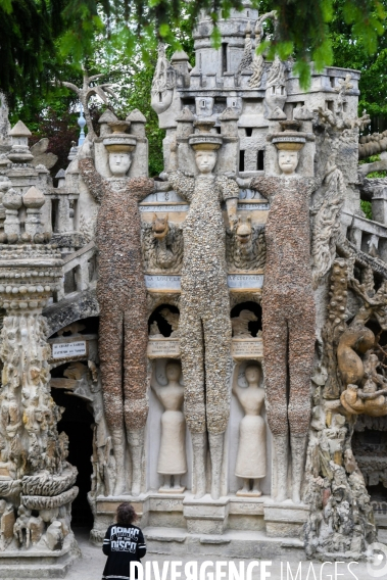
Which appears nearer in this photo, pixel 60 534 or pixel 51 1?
pixel 51 1

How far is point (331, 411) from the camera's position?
17337 mm

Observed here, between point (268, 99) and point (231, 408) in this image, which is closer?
point (231, 408)

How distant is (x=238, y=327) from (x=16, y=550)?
14.1ft

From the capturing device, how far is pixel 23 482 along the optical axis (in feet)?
51.9

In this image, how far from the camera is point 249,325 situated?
18.6 m

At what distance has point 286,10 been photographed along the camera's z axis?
32.9 ft

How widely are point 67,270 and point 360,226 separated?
4.18 metres

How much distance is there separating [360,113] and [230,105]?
780 centimetres

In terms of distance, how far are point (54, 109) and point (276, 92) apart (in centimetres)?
1419

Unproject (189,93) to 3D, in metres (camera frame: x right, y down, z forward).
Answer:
(-0.08, -3.72, 24.18)

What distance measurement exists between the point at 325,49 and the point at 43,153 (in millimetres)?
13668

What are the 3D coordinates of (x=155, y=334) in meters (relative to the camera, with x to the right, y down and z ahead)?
(-0.52, 0.61, 17.66)

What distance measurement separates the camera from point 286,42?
32.9 feet

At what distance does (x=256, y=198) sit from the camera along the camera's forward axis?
1726 centimetres

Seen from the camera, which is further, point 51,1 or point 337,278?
point 337,278

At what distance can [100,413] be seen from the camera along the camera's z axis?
1747cm

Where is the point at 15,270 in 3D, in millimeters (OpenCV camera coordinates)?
(-2193, -246, 15776)

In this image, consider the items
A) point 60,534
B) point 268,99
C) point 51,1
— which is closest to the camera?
point 51,1

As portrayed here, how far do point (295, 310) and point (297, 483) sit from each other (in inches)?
91.7

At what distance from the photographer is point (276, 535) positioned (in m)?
17.1

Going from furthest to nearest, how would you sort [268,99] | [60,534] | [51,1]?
1. [268,99]
2. [60,534]
3. [51,1]

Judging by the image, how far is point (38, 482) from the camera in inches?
621
